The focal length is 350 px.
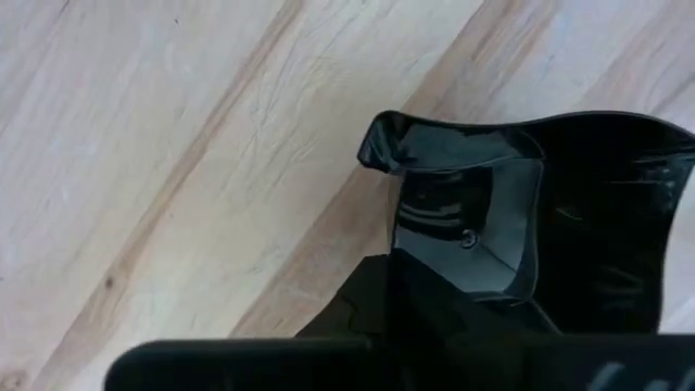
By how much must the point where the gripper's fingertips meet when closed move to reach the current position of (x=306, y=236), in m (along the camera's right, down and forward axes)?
(-0.025, -0.006, 0.013)

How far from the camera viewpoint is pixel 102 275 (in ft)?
0.39

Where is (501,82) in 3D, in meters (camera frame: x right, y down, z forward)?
(0.049, -0.039, 0.115)

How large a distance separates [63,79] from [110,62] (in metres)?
0.01

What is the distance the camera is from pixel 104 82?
0.346 feet

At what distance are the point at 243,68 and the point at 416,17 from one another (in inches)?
2.19

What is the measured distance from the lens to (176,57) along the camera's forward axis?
0.10m

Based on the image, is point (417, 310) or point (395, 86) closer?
point (417, 310)

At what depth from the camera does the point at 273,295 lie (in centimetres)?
12.7

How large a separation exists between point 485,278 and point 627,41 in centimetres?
9.1

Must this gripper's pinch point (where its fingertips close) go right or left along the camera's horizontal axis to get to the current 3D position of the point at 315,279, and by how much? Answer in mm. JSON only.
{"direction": "left", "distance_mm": 23}

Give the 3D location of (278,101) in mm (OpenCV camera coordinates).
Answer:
(-23, -31, 111)

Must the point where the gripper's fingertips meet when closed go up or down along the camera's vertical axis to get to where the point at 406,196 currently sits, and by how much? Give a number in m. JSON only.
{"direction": "up", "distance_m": 0.020}

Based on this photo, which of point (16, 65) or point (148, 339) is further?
point (148, 339)

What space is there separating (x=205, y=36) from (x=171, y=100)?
22mm

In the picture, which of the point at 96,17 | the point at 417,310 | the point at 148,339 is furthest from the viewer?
the point at 148,339

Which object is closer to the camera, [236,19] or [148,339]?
[236,19]

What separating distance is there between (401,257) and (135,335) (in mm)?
102

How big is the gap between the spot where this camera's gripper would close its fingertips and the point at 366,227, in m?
0.02

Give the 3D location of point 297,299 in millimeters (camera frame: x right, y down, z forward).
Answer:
(-19, 36, 128)

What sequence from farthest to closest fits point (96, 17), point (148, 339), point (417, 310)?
point (148, 339) > point (96, 17) > point (417, 310)

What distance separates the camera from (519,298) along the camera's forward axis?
12.0 centimetres

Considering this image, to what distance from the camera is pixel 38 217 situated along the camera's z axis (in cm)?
11.3

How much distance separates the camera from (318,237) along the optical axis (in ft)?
0.40

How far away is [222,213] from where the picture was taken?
0.387 ft

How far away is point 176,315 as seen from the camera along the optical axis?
12.6cm

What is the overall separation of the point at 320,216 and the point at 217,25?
0.07m
